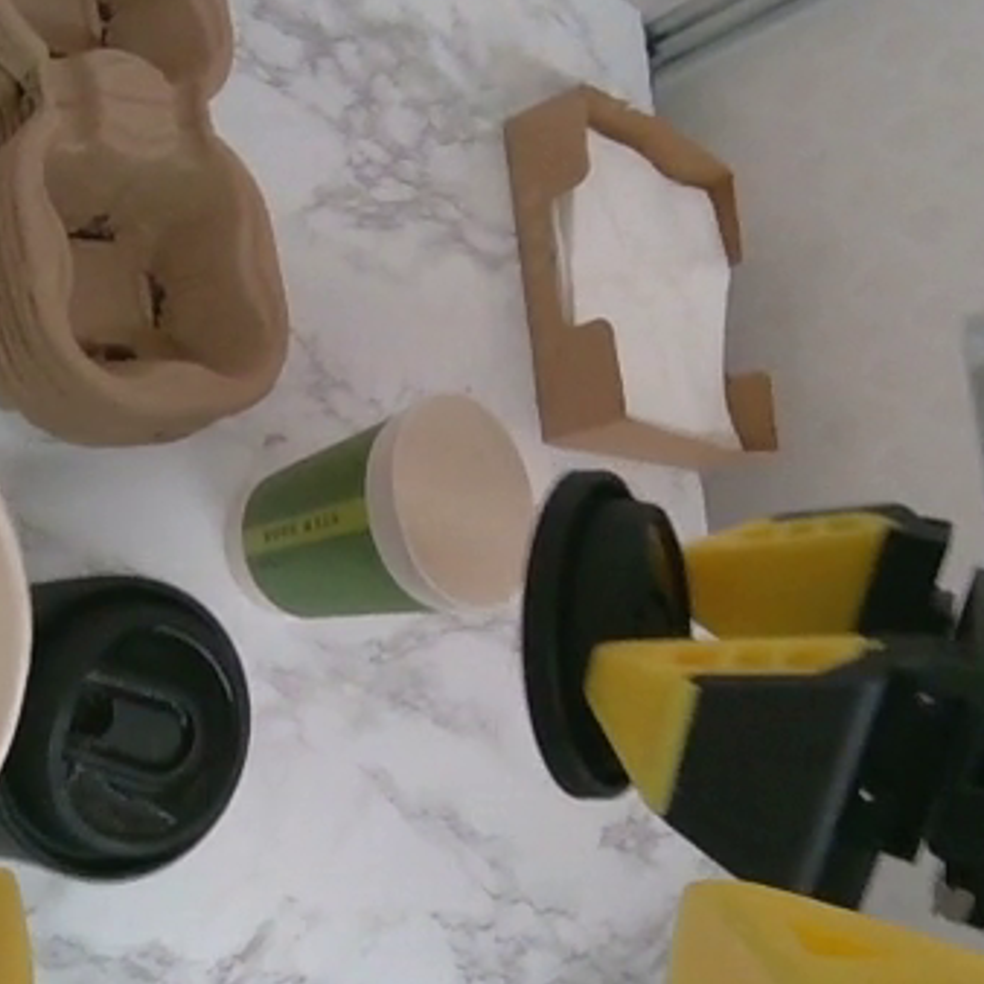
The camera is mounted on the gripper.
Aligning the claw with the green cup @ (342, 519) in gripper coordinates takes 0.7cm to the left and 12.0cm down.
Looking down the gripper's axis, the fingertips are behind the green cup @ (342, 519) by 31.6cm.
